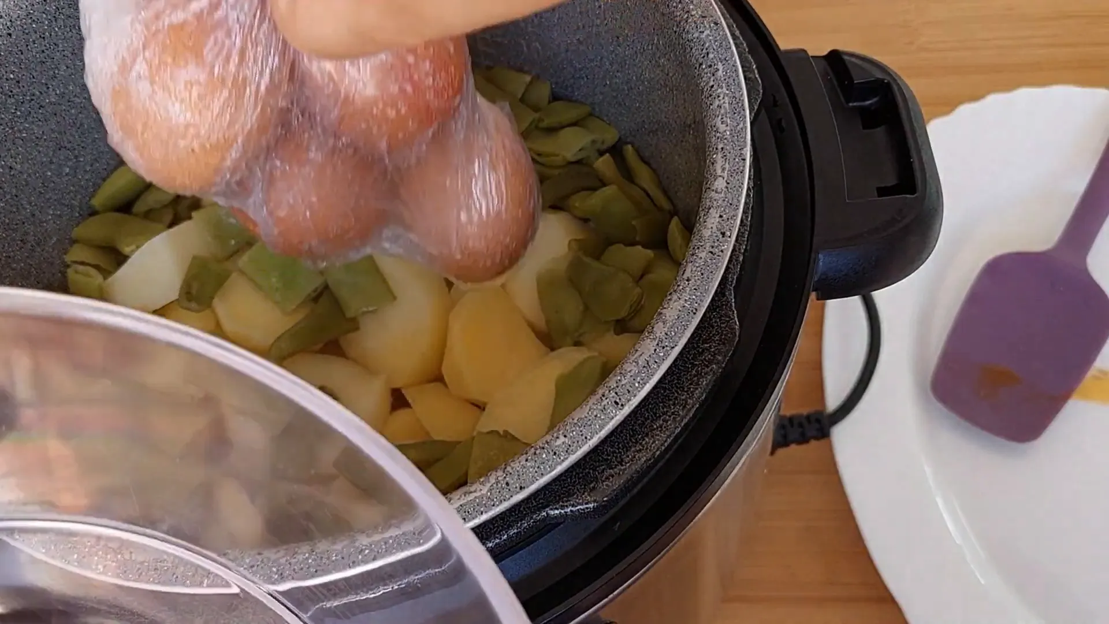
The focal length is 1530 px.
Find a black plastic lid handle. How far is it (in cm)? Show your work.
Position in the image: (865, 172)
Edges: (845, 52), (883, 288)
Span in the image = √((883 − 845)² + (288 − 52)²) = 239 px
Actual span ≈ 7.3 cm
Depth = focal length × actual span / span in the image = 1530 × 7.3 / 239 = 46.7 cm
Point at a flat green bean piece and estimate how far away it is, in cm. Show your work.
Position in the image: (116, 231)
Edges: (73, 231), (163, 231)
Span in the image = 163 − 73 = 90 px
Actual span ≈ 3.3 cm
Depth = focal length × actual span / span in the image = 1530 × 3.3 / 90 = 56.1 cm
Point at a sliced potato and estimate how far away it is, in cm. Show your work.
Position in the image: (404, 326)
Edges: (390, 386), (419, 267)
Span in the image = √((419 − 390)² + (386 − 267)²) = 122 px
Actual span ≈ 4.2 cm
Depth = focal length × actual span / span in the image = 1530 × 4.2 / 122 = 52.7 cm
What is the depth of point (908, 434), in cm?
59.2
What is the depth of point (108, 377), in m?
0.378
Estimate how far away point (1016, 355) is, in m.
0.610
